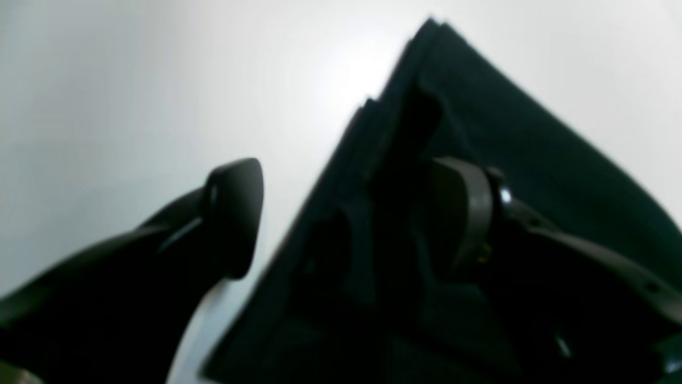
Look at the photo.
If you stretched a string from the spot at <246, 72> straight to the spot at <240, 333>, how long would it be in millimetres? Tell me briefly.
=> Somewhere around 125 mm.
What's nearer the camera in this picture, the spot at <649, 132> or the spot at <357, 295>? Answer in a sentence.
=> The spot at <357, 295> is closer to the camera.
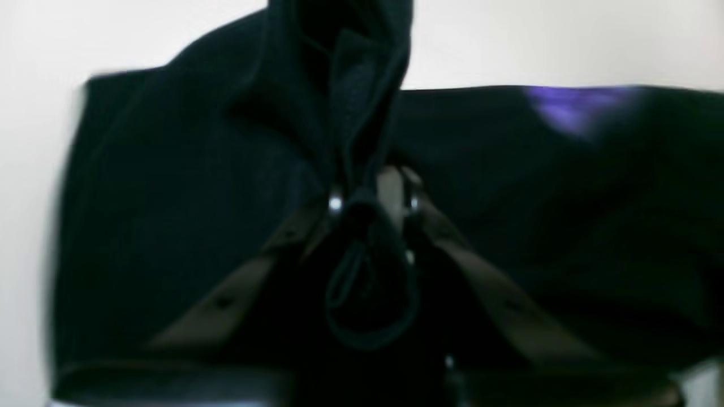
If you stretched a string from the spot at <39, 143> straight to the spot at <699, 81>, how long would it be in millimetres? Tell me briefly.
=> Somewhere around 425 mm.
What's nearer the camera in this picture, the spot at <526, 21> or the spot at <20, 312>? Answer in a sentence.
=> The spot at <20, 312> is closer to the camera.
